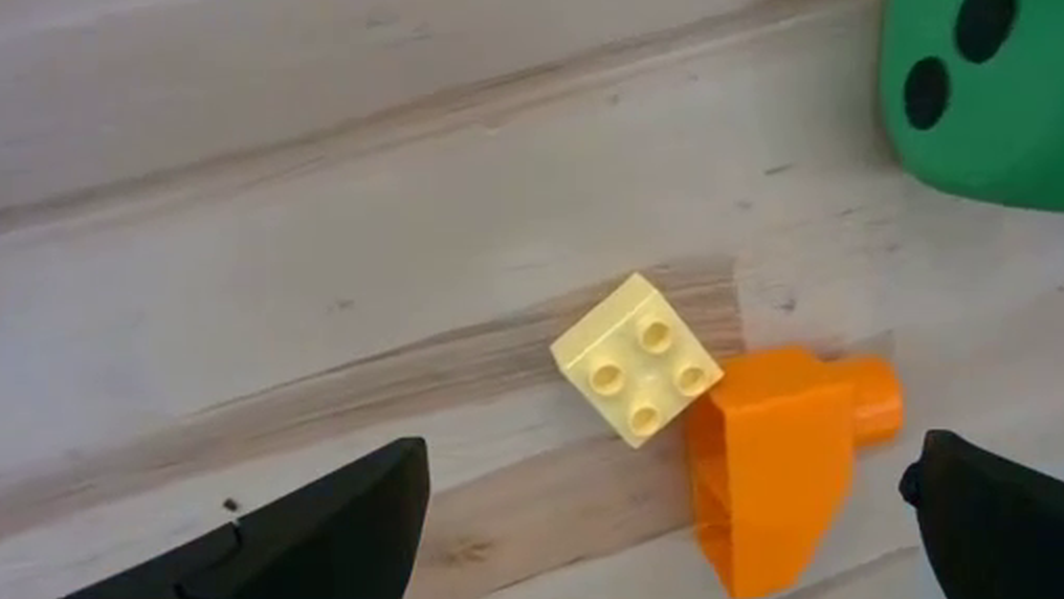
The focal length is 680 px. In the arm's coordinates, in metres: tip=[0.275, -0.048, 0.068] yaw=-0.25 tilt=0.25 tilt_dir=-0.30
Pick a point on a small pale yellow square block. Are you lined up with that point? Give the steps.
Small pale yellow square block: at (635, 359)
Going straight down, the gripper lands at: (582, 329)
Gap right in the image ≈ 0.012 m
Gap up in the image ≈ -0.007 m
Image right, in the arm's axes = (cos(yaw), sin(yaw)) = (cos(-0.25), sin(-0.25)) = (0.969, -0.247)
Image up, in the arm's axes = (-sin(yaw), cos(yaw)) = (0.247, 0.969)
Move = gap right × image right + gap up × image up = 0.012 × (0.969, -0.247) + (-0.007) × (0.247, 0.969) = (0.010, -0.010) m
Target = tip + move = (0.275, -0.048) + (0.010, -0.010) = (0.285, -0.058) m
Length of the move = √(0.010² + (-0.010)²) = 0.014 m
Lined up (within 0.02 m)? 0.014 < 0.02, so yes
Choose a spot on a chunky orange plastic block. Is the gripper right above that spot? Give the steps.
Chunky orange plastic block: at (771, 463)
Going straight down, the gripper lands at: (582, 329)
Gap right in the image ≈ 0.046 m
Gap up in the image ≈ -0.036 m
Image right, in the arm's axes = (cos(yaw), sin(yaw)) = (cos(-0.25), sin(-0.25)) = (0.969, -0.247)
Image up, in the arm's axes = (-sin(yaw), cos(yaw)) = (0.247, 0.969)
Move = gap right × image right + gap up × image up = 0.046 × (0.969, -0.247) + (-0.036) × (0.247, 0.969) = (0.036, -0.046) m
Target = tip + move = (0.275, -0.048) + (0.036, -0.046) = (0.311, -0.094) m
Length of the move = √(0.036² + (-0.046)²) = 0.058 m
Lined up (within 0.02 m)? 0.058 ≥ 0.02, so no
